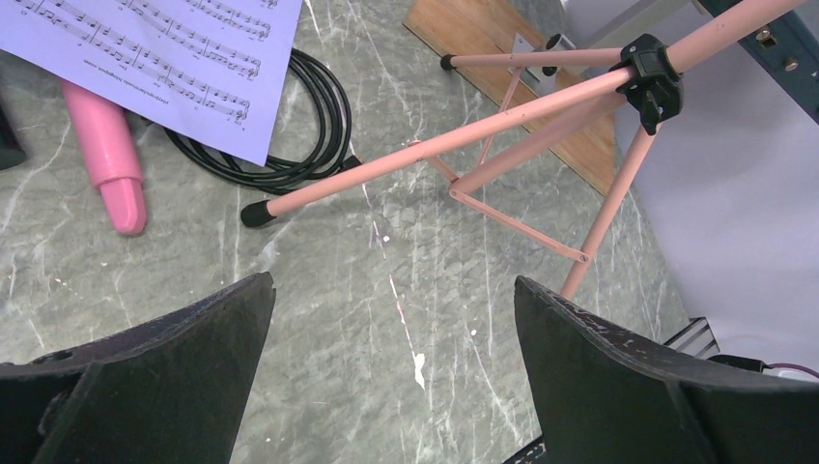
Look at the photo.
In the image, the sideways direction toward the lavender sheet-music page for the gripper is left.
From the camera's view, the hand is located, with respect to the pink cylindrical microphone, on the right.
